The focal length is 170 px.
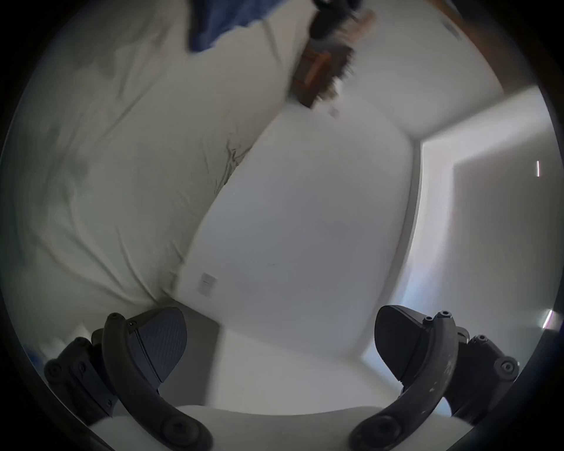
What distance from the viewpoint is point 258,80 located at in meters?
0.65

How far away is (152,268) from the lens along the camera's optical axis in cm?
73.4

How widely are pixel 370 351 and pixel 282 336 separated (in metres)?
1.03

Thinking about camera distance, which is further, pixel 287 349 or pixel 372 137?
pixel 372 137

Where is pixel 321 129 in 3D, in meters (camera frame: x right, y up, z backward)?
(0.410, 0.994, -1.514)

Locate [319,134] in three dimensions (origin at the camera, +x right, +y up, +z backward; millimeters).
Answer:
(374, 923, -1501)

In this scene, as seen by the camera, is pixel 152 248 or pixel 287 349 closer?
pixel 152 248

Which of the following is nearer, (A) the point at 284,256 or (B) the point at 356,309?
(A) the point at 284,256

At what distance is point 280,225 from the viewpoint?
134.8 cm

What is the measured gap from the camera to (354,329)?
4.644ft

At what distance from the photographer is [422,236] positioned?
4.975ft

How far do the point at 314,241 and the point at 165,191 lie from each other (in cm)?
115.7

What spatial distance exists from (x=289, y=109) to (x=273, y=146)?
1.716ft

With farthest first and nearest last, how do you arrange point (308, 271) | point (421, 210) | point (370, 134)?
point (370, 134) > point (421, 210) > point (308, 271)

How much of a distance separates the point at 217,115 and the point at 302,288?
4.410 ft

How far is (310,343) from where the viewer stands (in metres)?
1.31

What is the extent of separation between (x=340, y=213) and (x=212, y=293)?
1.30 m

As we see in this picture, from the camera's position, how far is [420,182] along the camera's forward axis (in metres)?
1.62

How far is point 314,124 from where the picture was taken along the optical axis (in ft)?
4.92

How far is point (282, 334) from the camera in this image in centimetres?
126.7

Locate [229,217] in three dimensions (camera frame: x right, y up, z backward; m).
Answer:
(-0.408, 0.066, -1.259)

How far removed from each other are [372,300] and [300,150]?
5.528ft

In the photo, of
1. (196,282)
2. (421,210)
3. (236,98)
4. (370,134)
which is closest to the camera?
(236,98)
